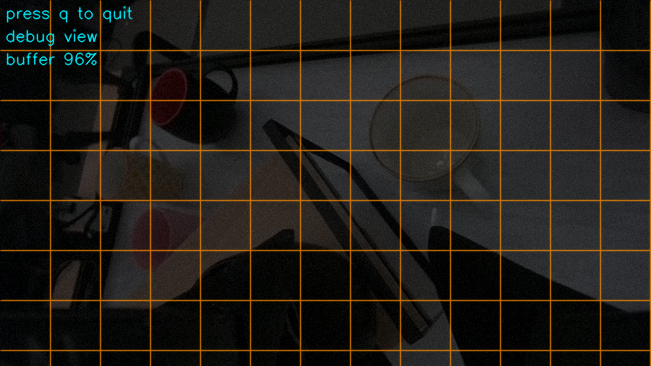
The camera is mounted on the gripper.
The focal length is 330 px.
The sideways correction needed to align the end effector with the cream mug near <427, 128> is 102 mm to the right.
